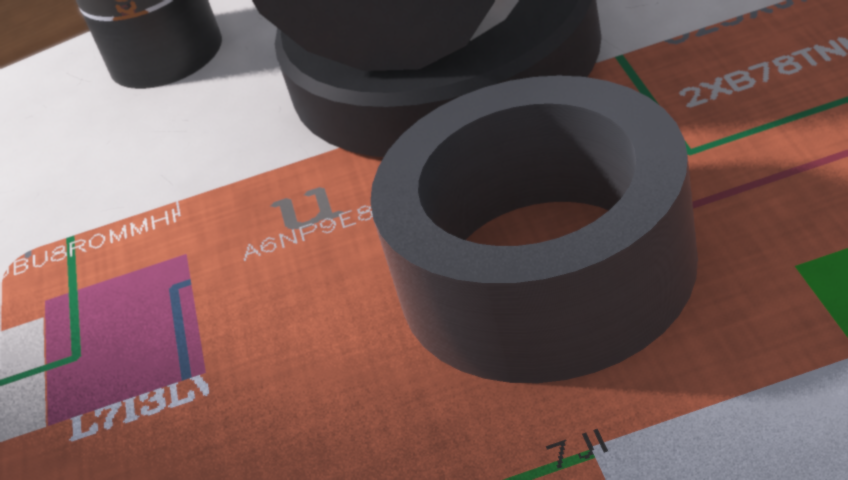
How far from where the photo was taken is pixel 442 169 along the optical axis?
46.8cm

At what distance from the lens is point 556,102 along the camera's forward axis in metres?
0.47

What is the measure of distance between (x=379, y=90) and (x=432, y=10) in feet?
0.14

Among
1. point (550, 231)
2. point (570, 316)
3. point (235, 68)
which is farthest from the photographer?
point (235, 68)

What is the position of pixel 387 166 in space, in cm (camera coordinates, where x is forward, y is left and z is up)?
(45.9, 1.3, 2.6)

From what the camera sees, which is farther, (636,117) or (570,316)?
(636,117)

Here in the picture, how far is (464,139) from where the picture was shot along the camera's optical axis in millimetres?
470

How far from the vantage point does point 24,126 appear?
626 millimetres

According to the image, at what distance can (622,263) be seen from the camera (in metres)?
0.40

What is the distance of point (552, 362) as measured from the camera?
424 millimetres

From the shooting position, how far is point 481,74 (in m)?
0.51

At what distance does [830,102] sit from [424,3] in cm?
16.6

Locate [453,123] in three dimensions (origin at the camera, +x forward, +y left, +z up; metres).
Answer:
(0.469, -0.011, 0.043)

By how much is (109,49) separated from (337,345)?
234mm

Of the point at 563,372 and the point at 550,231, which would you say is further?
the point at 550,231

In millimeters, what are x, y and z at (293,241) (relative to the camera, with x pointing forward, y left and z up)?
(515, 53, -1)

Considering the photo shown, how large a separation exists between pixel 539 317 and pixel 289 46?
0.684ft

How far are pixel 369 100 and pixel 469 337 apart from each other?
135mm

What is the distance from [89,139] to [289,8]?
148 mm

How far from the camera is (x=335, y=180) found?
0.54 meters

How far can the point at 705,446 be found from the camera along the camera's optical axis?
398 millimetres

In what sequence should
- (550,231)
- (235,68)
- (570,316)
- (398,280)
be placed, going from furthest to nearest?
1. (235,68)
2. (550,231)
3. (398,280)
4. (570,316)

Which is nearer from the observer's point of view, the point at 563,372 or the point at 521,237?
the point at 563,372
